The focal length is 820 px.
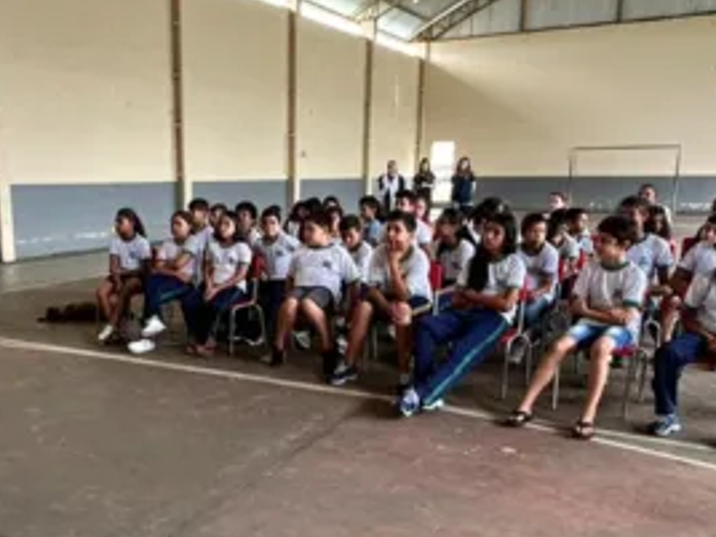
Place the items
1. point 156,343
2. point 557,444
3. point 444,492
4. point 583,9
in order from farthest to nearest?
point 583,9 > point 156,343 > point 557,444 > point 444,492

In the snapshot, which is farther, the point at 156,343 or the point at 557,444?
the point at 156,343

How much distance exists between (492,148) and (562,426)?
18.3m

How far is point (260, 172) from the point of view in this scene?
15716 millimetres

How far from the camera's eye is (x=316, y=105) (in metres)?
17.6

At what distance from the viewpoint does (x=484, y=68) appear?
70.7 feet

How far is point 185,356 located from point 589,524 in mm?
2995

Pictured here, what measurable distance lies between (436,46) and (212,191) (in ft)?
31.9

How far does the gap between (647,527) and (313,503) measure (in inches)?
44.6

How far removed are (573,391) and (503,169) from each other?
57.7 feet

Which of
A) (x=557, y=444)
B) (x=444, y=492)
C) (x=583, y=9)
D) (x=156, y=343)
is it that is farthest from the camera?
(x=583, y=9)

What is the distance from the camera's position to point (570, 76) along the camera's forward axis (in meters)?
20.7

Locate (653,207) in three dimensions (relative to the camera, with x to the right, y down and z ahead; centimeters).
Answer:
(203, -40, 644)

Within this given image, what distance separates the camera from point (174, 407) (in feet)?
13.3

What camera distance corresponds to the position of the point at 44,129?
10.5 m

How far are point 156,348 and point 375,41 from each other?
15484mm

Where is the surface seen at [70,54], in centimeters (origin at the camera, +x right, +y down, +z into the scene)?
(-393, -287, 1085)

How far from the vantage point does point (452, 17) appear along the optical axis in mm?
21435

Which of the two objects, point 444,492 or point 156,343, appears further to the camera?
point 156,343

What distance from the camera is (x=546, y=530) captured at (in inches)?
113

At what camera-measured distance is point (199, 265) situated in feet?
18.2

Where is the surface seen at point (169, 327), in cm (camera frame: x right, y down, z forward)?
(-147, 45, 609)
